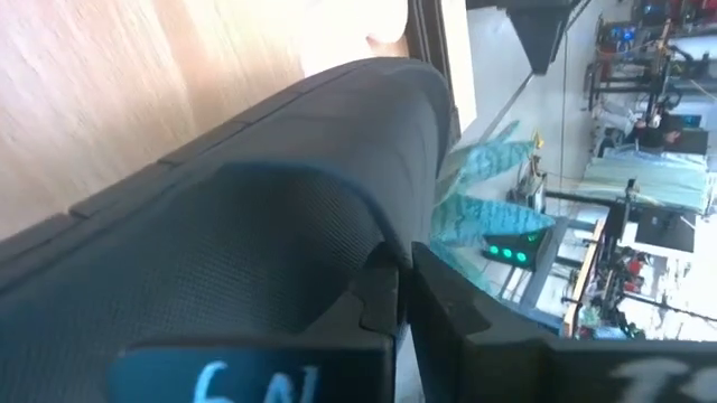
How far do you reckon the surface at (673, 215) is from the surface at (184, 44) in m? Leave out the unit.
4.7
Report the depth value at the surface at (184, 44). Use m. Leave out the unit.
0.3
Tell me how far into the scene the surface at (673, 215) sits, measured from the camera. Use m. Leave out the unit.
3.6
Need depth of the surface at (531, 112) from the camera. Use m. Leave out the unit.
3.6
Does the camera see the surface at (280, 47) at a greater distance than the surface at (690, 253)?
no
Not the pixel distance, the real one: how far is the surface at (670, 217) from the surface at (531, 112) in m? Leave out the unit.
1.8
